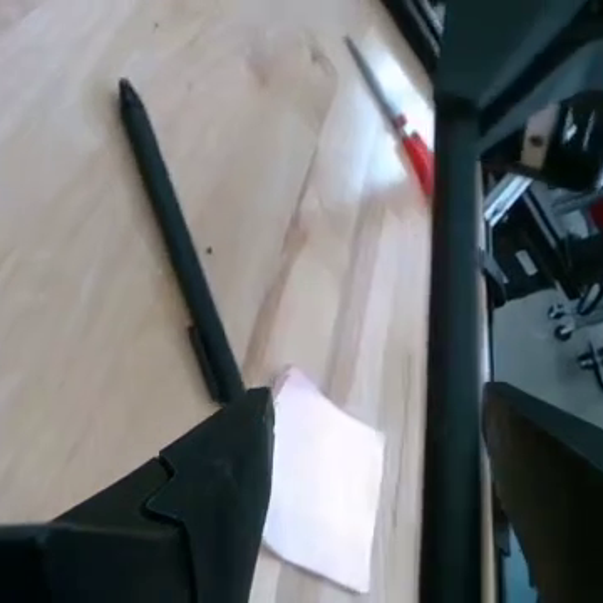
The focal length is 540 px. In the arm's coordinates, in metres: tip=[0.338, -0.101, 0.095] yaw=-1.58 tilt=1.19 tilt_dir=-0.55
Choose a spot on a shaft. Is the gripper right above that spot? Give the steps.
Shaft: pixel (454, 252)
Going straight down, the gripper lands at: (98, 479)
Error right in the image ≈ -0.011 m (as if seen from straight overhead; perspective puts the point's pixel right of the landing spot)
Error up in the image ≈ 0.019 m
Image right, in the arm's axes = (cos(yaw), sin(yaw)) = (cos(-1.58), sin(-1.58)) = (-0.009, -1.000)
Image up, in the arm's axes = (-sin(yaw), cos(yaw)) = (1.000, -0.009)
Move = error right * image right + error up * image up = -0.011 * (-0.009, -1.000) + 0.019 * (1.000, -0.009) = (0.019, 0.011) m
Goal = tip + move = (0.338, -0.101) + (0.019, 0.011) = (0.357, -0.090) m
Distance to move = sqrt(0.019^2 + 0.011^2) = 0.022 m
Lined up (within 0.02 m)? 0.022 >= 0.02, so no
